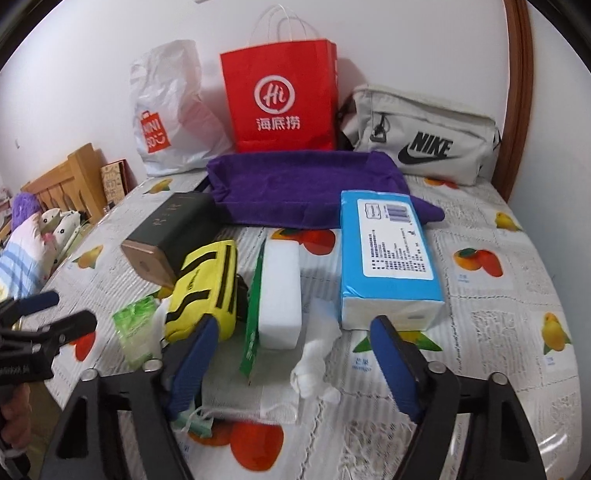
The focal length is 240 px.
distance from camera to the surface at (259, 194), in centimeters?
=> 40.2cm.
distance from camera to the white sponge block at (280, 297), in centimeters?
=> 16.9cm.
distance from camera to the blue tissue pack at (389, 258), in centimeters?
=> 19.7cm.
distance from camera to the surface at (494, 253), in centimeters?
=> 26.5cm.
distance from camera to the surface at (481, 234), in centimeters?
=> 30.0cm.
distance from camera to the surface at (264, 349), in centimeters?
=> 19.7cm.
